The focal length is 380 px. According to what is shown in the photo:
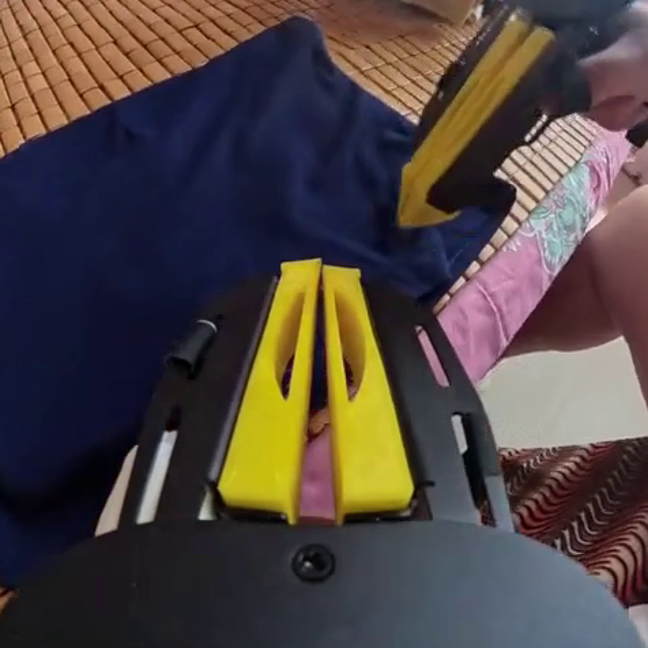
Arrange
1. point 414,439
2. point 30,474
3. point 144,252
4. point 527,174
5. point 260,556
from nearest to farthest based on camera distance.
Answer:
point 260,556 < point 414,439 < point 30,474 < point 144,252 < point 527,174

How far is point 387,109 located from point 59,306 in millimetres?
338

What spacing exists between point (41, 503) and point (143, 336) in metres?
0.135

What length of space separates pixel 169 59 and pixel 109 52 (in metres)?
0.084

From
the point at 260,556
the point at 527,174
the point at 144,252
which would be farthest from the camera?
the point at 527,174

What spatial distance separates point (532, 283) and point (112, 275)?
366 millimetres

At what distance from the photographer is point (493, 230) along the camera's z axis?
1.032ft

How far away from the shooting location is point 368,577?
5.0cm

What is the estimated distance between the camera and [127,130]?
294 mm

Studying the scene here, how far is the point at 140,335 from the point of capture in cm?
24.6

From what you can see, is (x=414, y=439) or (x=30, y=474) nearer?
(x=414, y=439)

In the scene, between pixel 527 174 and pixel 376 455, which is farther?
pixel 527 174

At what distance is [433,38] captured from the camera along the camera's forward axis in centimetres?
43.1

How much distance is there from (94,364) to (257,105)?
0.263 meters

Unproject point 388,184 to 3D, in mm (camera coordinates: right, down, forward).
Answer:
(56, -119, 312)

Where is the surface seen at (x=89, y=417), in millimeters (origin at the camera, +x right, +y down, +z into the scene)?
(-152, 66, 223)

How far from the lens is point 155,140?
295 millimetres

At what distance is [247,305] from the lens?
0.100 m

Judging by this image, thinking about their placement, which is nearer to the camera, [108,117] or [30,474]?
[30,474]

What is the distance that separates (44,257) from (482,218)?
37.1 cm

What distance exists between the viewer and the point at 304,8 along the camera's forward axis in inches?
16.42

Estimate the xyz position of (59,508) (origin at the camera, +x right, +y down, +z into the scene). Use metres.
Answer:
(-0.167, 0.124, 0.199)

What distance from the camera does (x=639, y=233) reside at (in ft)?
1.125
